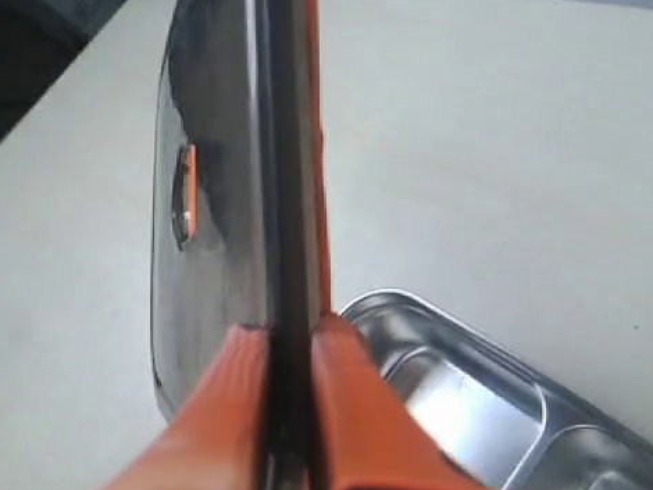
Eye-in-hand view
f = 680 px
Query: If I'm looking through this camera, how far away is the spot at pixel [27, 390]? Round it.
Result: It's 63 centimetres away.
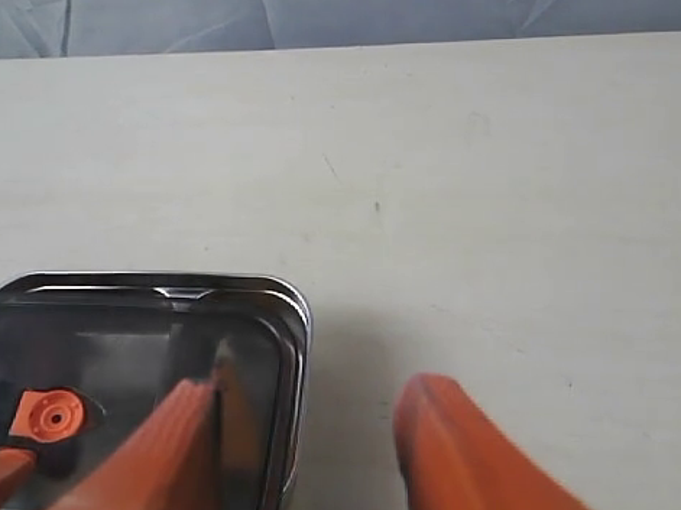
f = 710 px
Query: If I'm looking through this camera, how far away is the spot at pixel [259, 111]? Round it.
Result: It's 61 centimetres away.
